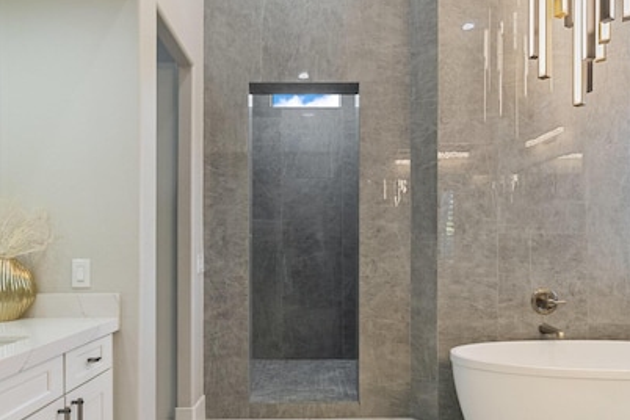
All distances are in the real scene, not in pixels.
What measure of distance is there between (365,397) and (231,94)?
7.64ft

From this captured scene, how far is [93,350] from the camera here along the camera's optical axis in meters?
1.70

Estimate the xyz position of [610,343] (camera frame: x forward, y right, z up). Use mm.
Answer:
(3000, 1934, -891)

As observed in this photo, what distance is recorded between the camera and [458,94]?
320 cm

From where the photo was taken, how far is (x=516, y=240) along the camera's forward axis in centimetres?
315

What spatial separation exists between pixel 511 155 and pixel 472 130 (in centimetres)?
32

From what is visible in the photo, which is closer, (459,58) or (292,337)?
(459,58)

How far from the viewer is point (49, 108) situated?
201cm

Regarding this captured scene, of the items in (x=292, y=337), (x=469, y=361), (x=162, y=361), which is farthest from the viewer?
(x=292, y=337)

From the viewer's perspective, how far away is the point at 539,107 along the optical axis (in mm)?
3250

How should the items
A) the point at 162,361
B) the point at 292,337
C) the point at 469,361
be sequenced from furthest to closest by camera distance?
the point at 292,337 → the point at 162,361 → the point at 469,361

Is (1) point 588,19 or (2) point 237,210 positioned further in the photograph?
(2) point 237,210

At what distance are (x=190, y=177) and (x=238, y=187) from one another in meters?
0.38

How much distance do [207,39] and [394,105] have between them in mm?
1393

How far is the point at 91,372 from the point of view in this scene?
1678 millimetres

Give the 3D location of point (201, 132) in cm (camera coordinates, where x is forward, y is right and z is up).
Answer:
(320, -79, 52)

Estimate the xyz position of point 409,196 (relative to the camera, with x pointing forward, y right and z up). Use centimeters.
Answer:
(328, 66, 8)

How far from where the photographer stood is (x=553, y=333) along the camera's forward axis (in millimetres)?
2975

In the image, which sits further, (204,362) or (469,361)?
(204,362)

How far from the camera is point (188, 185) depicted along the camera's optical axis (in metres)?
2.94

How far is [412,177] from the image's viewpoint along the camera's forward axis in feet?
10.8

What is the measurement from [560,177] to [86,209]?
2951mm

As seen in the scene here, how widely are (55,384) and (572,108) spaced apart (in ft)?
11.3
